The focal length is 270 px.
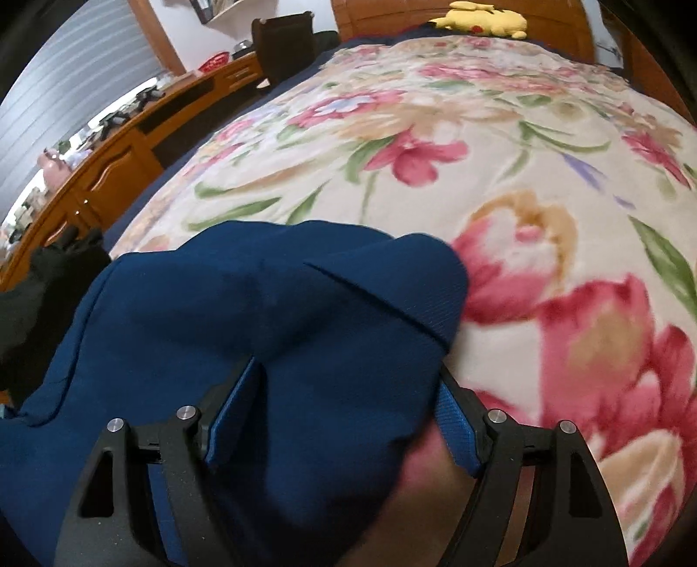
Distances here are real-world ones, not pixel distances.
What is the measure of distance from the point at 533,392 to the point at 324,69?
121.4 cm

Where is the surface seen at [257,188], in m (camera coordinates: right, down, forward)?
(-0.094, -0.112, 0.275)

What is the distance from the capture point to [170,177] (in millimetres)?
493

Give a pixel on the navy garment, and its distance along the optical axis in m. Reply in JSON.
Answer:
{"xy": [270, 314], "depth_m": 0.113}

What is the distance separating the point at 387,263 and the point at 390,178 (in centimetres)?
13.2

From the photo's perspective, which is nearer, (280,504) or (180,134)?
(280,504)

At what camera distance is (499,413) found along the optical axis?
2.68 inches

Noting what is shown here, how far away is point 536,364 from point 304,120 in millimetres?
460

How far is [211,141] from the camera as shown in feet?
1.842

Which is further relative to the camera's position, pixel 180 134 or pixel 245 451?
pixel 180 134

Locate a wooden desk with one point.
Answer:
(109,157)

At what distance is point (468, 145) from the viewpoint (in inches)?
8.46

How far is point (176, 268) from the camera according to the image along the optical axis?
0.433 feet

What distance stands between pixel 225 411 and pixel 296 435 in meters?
0.035

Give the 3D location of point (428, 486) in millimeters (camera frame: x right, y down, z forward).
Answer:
(37, 83, 86)

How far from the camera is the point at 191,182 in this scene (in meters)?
0.393

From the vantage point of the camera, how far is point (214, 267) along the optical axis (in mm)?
128

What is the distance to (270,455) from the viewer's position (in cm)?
8.9

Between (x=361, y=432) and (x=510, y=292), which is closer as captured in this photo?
(x=361, y=432)
